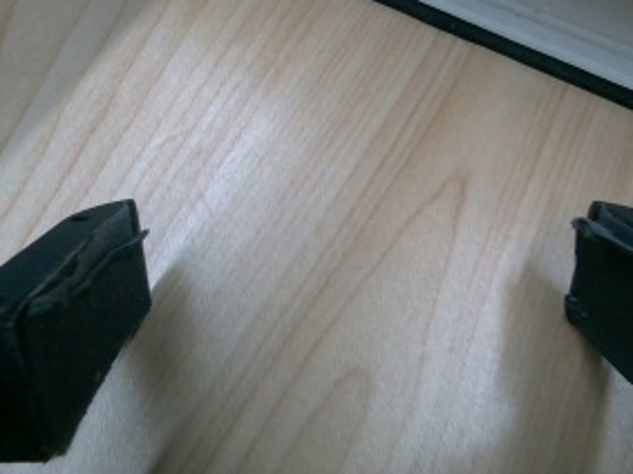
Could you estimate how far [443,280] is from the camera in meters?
0.101

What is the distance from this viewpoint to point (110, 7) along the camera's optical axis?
132 mm

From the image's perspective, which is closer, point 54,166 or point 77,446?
point 77,446

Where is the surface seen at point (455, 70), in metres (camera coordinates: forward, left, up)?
(0.122, -0.035, 0.042)

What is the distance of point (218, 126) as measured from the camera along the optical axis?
0.380ft

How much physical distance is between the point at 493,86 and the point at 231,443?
10.1cm

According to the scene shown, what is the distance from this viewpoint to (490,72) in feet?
0.400

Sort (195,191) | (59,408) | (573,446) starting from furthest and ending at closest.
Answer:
(195,191) > (573,446) > (59,408)

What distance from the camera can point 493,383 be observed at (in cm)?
9.2

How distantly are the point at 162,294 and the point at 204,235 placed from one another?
0.049 feet

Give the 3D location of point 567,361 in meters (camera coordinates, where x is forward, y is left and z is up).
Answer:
(0.094, -0.049, -0.024)

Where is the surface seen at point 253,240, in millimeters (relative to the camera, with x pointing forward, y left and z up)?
(104, 13, -1)

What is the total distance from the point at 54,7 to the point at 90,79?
0.029 meters

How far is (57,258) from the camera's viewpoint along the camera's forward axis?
0.229ft

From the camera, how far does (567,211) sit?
0.106 meters

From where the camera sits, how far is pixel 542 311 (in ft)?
0.321

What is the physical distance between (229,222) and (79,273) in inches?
1.58

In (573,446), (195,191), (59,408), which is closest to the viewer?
(59,408)

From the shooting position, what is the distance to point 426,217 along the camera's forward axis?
0.348 feet

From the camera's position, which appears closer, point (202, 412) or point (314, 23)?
point (202, 412)

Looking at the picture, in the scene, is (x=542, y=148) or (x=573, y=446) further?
(x=542, y=148)

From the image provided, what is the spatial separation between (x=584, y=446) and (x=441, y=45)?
0.320 ft
